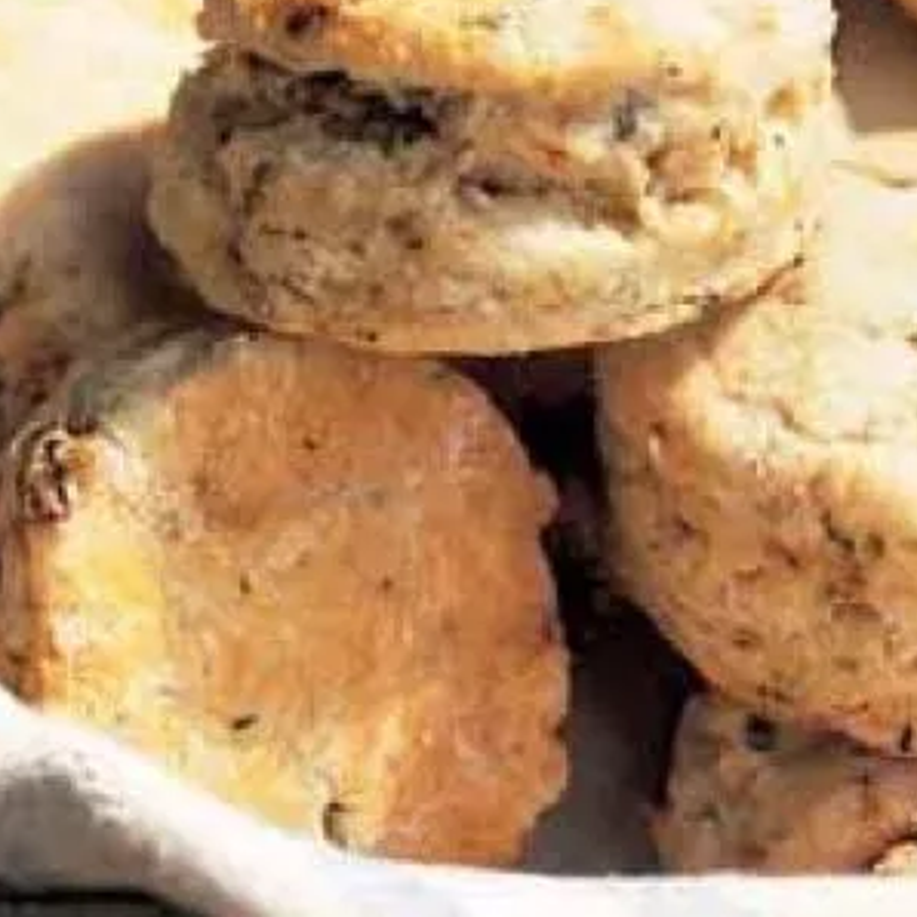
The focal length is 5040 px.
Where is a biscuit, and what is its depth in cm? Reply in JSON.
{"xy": [490, 118], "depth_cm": 47.1}
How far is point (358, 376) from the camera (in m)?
0.49
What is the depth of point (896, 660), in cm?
48.0
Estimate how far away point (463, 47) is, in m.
0.47
